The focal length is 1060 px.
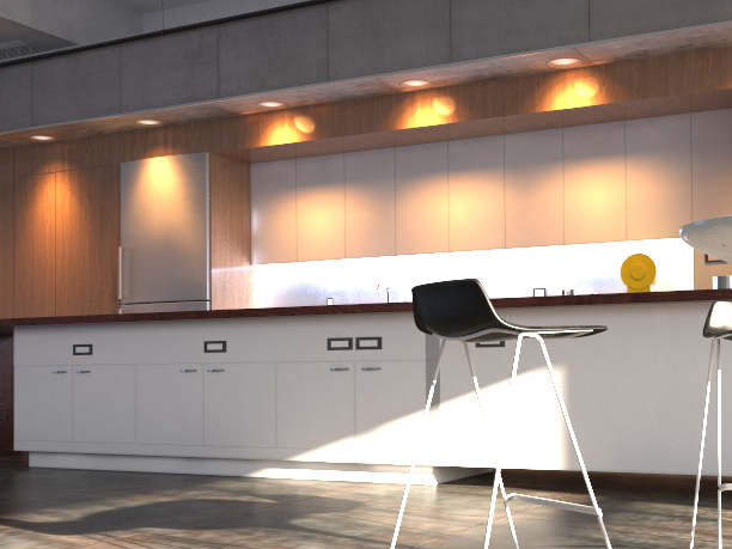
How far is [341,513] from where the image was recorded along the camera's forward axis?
448 centimetres

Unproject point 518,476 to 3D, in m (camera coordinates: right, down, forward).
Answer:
(0.86, 1.14, 5.86)

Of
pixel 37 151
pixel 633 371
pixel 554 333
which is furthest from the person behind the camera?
pixel 37 151

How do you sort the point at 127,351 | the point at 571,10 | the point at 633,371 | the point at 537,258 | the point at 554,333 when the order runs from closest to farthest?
the point at 554,333
the point at 633,371
the point at 127,351
the point at 571,10
the point at 537,258

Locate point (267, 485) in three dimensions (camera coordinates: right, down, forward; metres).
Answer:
(-0.53, 1.13, 5.66)

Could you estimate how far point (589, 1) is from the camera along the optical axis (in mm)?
6950

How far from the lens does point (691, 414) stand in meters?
4.81

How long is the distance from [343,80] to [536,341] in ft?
10.8

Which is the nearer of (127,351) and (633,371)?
(633,371)

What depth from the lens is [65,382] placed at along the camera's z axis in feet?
22.4

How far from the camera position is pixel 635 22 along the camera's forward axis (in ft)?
22.2

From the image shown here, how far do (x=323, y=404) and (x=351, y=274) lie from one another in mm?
3437

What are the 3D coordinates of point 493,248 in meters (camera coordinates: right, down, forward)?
(1.00, -0.21, 8.28)

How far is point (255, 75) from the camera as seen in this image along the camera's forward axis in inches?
325

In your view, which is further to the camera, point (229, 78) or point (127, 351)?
point (229, 78)

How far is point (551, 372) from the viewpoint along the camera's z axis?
2.49 meters

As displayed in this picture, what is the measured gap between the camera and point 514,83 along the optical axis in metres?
7.70

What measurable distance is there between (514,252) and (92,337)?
341 cm

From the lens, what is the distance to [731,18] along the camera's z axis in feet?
21.2

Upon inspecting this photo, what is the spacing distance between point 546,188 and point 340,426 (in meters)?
3.15

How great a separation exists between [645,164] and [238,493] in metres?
4.08

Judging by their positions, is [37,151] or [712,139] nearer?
[712,139]

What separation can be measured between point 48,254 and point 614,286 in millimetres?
5170
